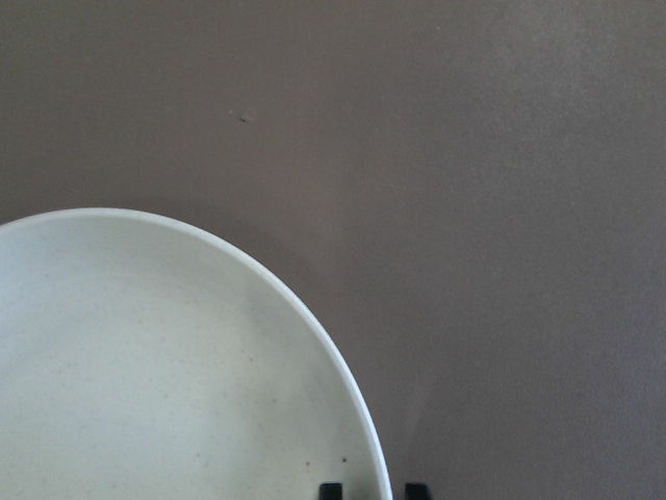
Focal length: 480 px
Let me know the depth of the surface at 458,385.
Approximately 16.3cm
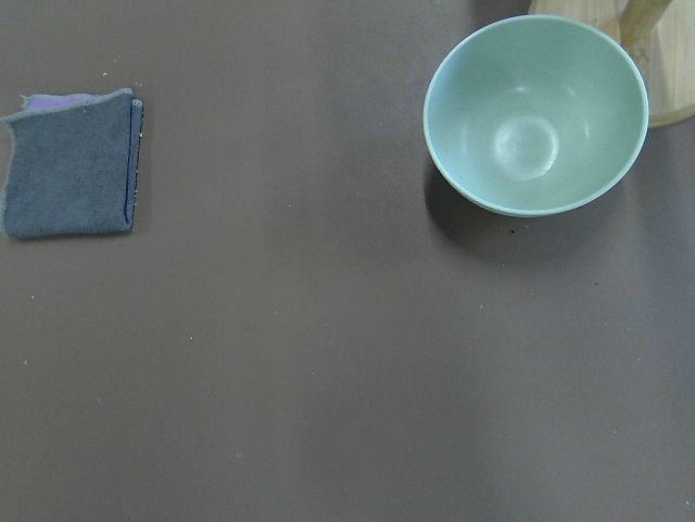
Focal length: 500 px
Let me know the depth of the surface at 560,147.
Approximately 35.6cm
